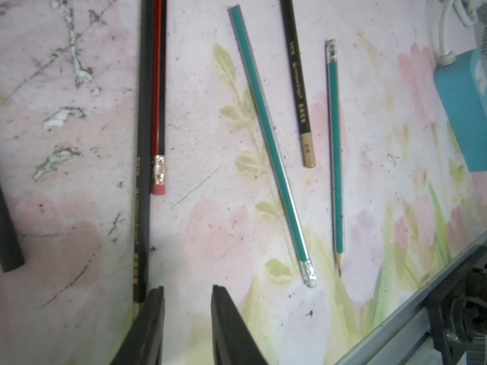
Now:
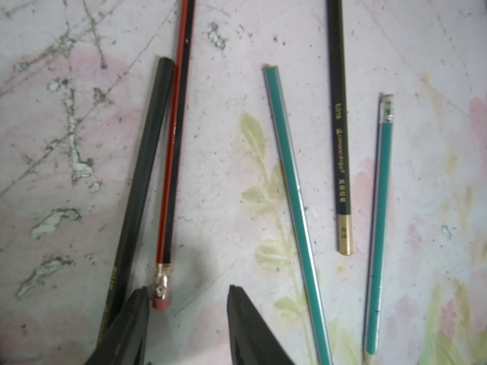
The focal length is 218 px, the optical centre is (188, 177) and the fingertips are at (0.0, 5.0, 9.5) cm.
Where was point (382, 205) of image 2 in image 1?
[336, 129]
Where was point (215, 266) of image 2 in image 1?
[203, 169]
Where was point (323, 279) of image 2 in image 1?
[294, 189]
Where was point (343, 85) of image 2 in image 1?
[294, 29]
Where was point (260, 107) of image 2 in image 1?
[229, 40]
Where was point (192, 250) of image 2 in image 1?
[182, 153]
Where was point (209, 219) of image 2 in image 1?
[194, 128]
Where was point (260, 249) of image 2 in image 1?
[239, 158]
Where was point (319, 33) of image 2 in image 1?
out of view
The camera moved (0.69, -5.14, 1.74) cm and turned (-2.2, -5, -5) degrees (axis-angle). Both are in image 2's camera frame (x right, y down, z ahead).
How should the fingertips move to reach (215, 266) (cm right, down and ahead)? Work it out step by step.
Match in image 1: (203, 169)
Lens distortion: small
Without the rotation = (203, 169) rotated by (2.2, 5, 5) degrees = (223, 163)
Shift in y = 163 − 266 = -103 px
Pixels from centre = 163 − 177 = -14 px
Depth = (focal length × move down − pixels from centre × move ahead) / shift = (218 × (-5.14) − (-14) × 1.74) / (-103) = (-1120.52 − (-24.36)) / (-103) = -1096.16 / (-103) = 10.6 cm
Right of the camera ≈ 1.4 cm
Down from the camera ≈ 4.1 cm
Offset = (right, down, depth) − fingertips = (1.4, 4.1, 10.6) − (0.0, 5.0, 9.5) = (1.4, -0.9, 1.1) cm
Between the fingers? maybe
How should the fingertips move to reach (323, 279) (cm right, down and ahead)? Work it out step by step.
Match in image 1: (294, 189)
Lens distortion: small
Without the rotation = (294, 189) rotated by (2.2, 5, 5) degrees = (317, 191)
Shift in y = 191 − 279 = -88 px
Pixels from centre = 191 − 177 = 14 px
Depth = (focal length × move down − pixels from centre × move ahead) / shift = (218 × (-5.14) − 14 × 1.74) / (-88) = (-1120.52 − 24.36) / (-88) = -1144.88 / (-88) = 13.0 cm
Right of the camera ≈ 8.1 cm
Down from the camera ≈ 5.7 cm
Offset = (right, down, depth) − fingertips = (8.1, 5.7, 13.0) − (0.0, 5.0, 9.5) = (8.1, 0.7, 3.5) cm
Between the fingers? no
